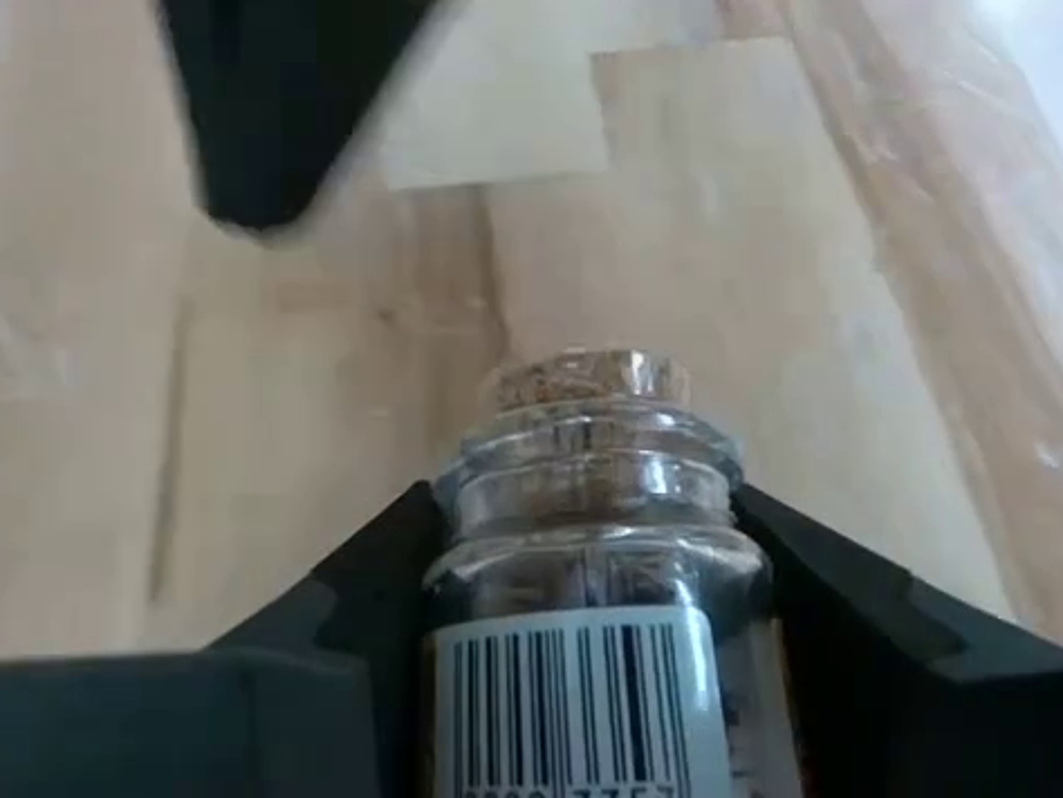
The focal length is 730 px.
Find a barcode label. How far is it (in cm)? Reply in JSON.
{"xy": [579, 693], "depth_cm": 6.3}
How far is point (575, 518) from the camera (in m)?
0.076
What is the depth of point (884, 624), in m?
0.065
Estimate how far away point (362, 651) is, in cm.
6.3
